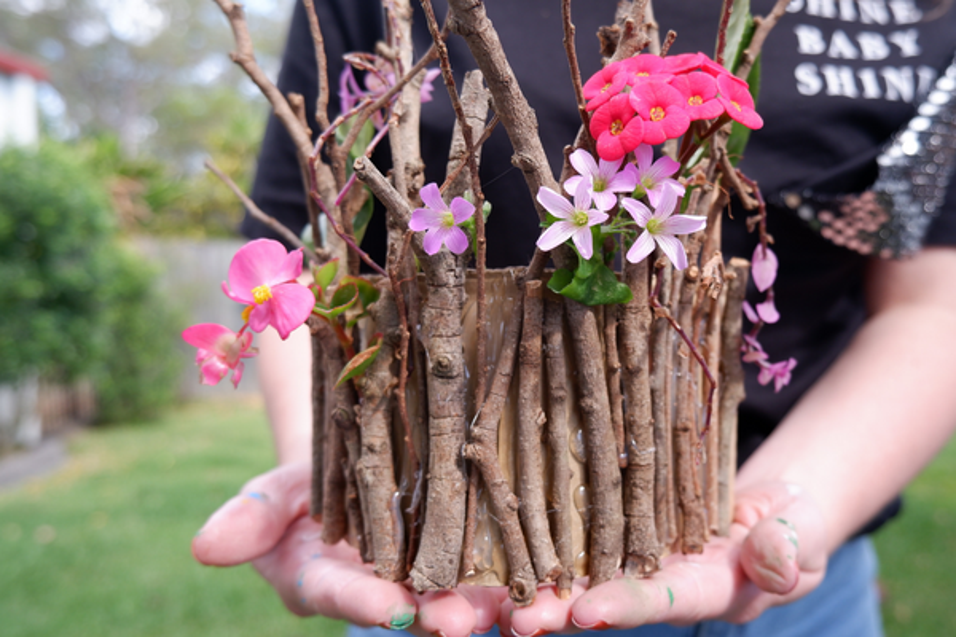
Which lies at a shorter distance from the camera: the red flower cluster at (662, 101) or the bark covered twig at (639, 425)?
the red flower cluster
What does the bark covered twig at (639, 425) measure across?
1.1 centimeters
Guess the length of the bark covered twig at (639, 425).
13.5 centimeters
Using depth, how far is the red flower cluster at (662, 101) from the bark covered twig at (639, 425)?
14.1 centimeters
